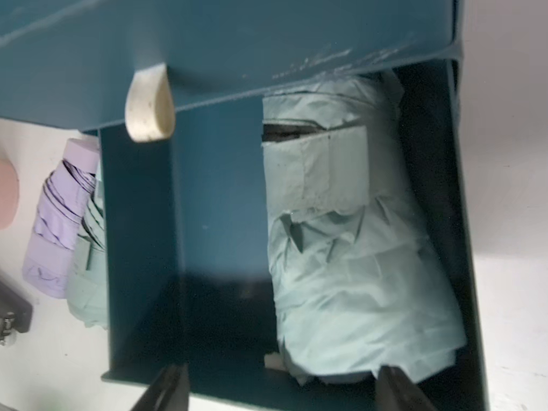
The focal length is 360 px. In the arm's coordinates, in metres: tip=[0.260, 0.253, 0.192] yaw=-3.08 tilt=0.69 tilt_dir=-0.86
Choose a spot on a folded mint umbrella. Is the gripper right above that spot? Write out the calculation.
Folded mint umbrella: at (353, 240)
Going straight down, the gripper lands at: (338, 326)
Offset right in the image ≈ 0.006 m
Offset up in the image ≈ 0.033 m
Image right, in the arm's axes = (cos(yaw), sin(yaw)) = (cos(-3.08), sin(-3.08)) = (-0.998, -0.062)
Image up, in the arm's axes = (-sin(yaw), cos(yaw)) = (0.062, -0.998)
Move = offset right × image right + offset up × image up = 0.006 × (-0.998, -0.062) + 0.033 × (0.062, -0.998) = (-0.004, -0.033) m
Target = tip + move = (0.260, 0.253) + (-0.004, -0.033) = (0.256, 0.220) m
Distance to move = √((-0.004)² + (-0.033)²) = 0.033 m
Lined up (within 0.02 m)? 0.033 ≥ 0.02, so no
